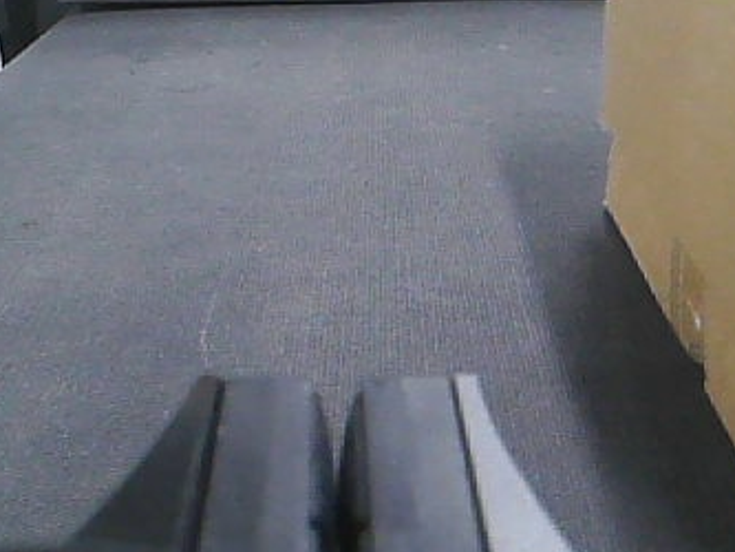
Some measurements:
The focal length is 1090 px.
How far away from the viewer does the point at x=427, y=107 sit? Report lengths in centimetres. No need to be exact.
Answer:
Maybe 73 centimetres.
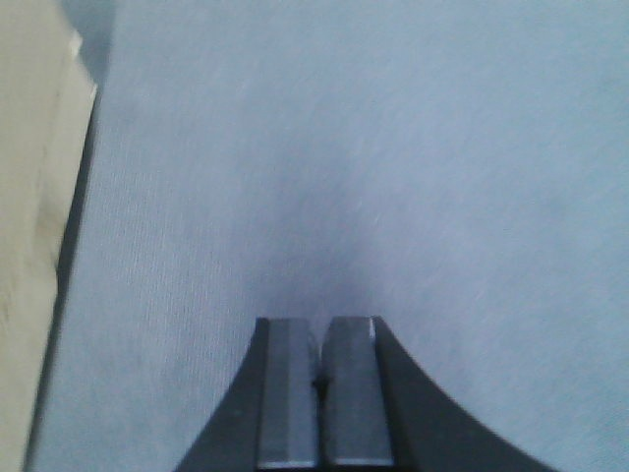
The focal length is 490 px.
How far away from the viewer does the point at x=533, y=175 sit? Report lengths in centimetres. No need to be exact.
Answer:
Maybe 38 centimetres.
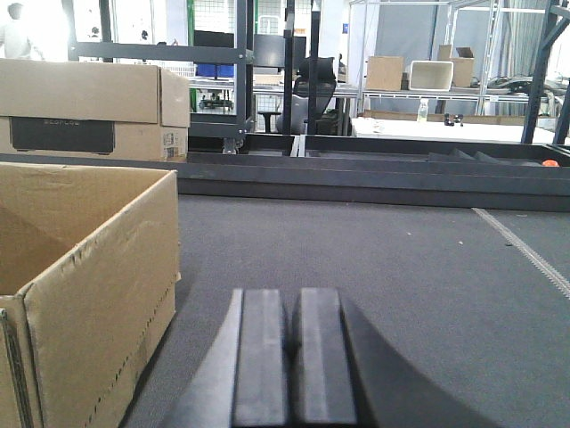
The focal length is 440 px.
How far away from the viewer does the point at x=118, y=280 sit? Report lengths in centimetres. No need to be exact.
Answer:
Maybe 37 centimetres.
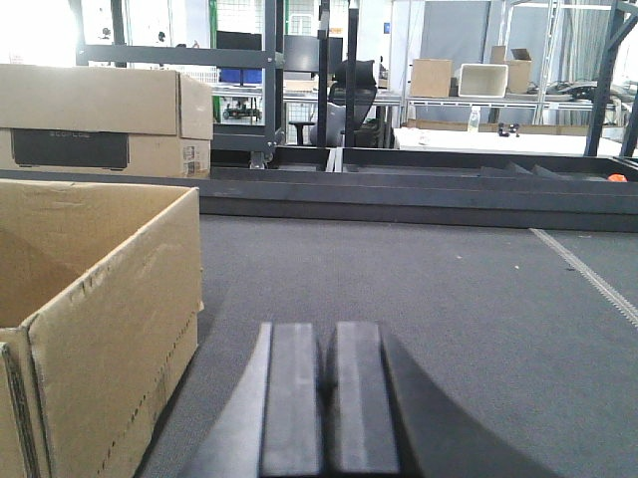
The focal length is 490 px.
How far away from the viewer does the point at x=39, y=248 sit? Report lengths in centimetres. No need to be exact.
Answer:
Maybe 54 centimetres.
